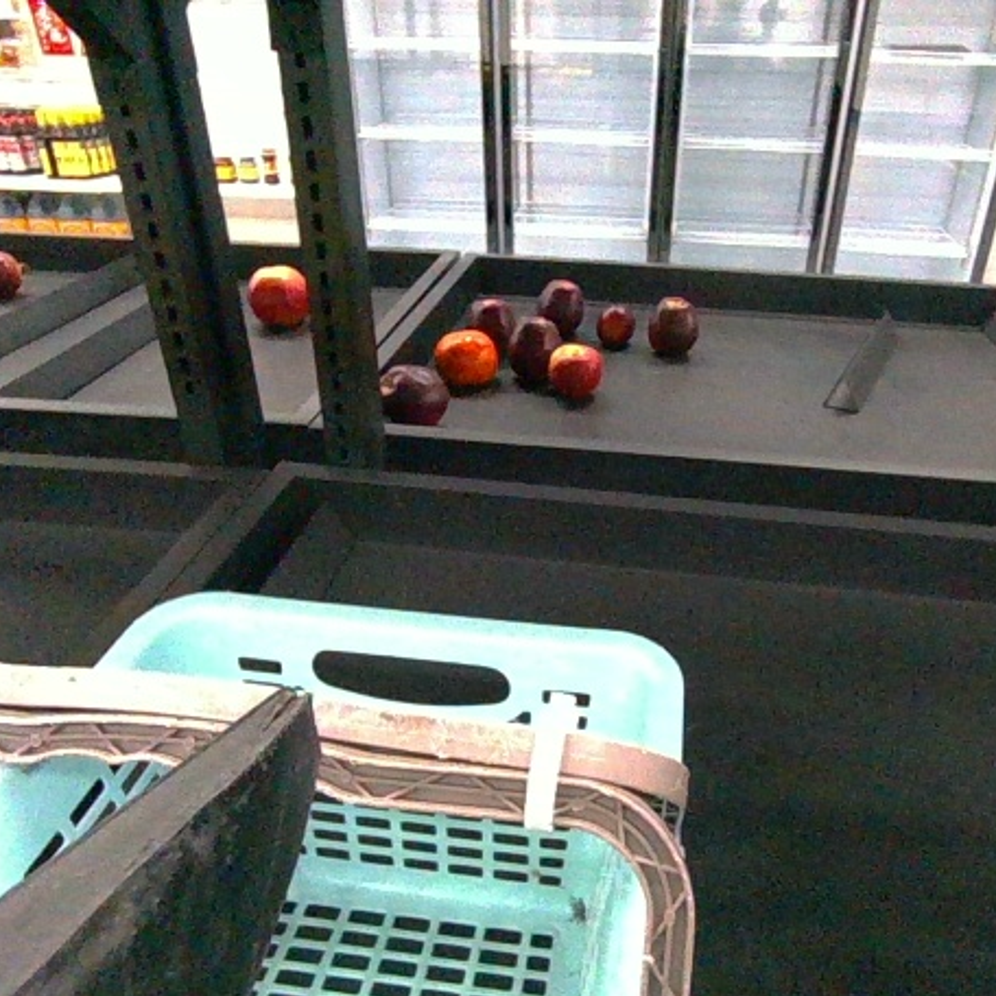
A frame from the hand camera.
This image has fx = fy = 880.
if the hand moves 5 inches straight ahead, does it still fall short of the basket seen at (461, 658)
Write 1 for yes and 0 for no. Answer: 1
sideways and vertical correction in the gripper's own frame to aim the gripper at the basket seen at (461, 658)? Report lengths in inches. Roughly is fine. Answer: 3 inches left, then 8 inches down
